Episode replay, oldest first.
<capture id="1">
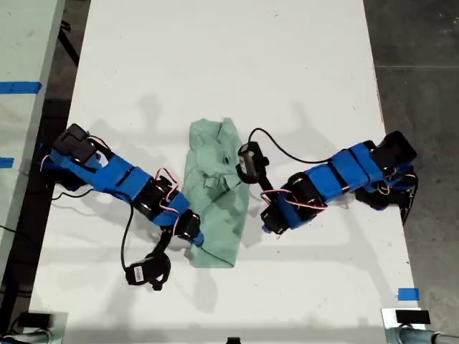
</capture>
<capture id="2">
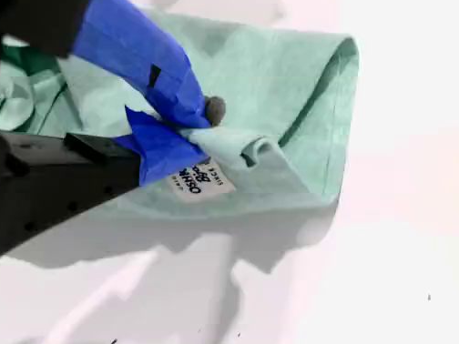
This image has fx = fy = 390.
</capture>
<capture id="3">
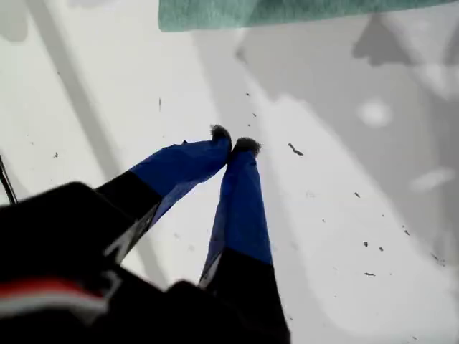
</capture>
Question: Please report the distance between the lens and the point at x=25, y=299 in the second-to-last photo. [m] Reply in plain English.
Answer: The point at x=25, y=299 in the second-to-last photo sits about 0.169 m away.

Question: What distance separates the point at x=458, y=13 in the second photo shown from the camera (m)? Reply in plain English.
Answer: About 0.139 m.

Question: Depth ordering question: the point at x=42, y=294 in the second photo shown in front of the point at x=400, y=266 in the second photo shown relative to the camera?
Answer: no

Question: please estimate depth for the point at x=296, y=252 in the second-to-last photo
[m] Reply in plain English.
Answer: Maybe 0.137 m.

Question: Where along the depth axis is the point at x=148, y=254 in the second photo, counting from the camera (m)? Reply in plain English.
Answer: That's 0.155 m.

